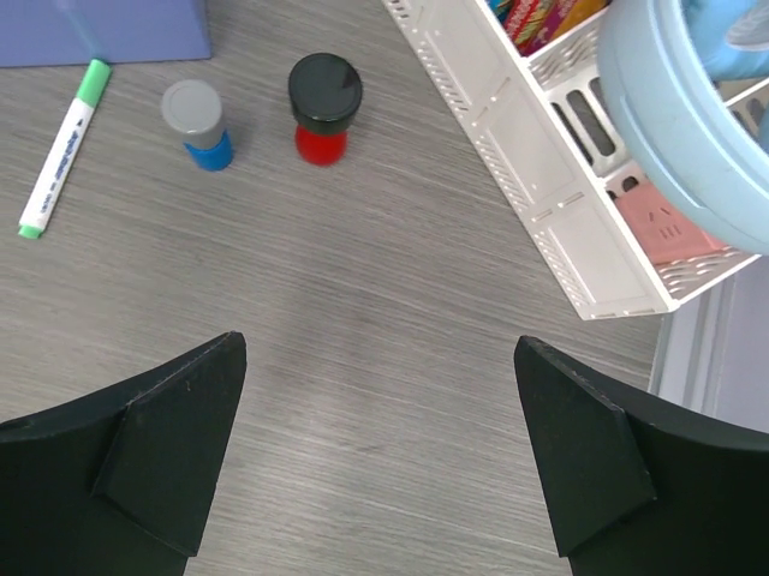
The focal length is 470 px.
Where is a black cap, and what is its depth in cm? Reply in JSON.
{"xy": [325, 83], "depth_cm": 25.8}
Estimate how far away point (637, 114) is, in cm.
21.9
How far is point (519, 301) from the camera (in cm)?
34.1
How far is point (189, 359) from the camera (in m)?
0.116
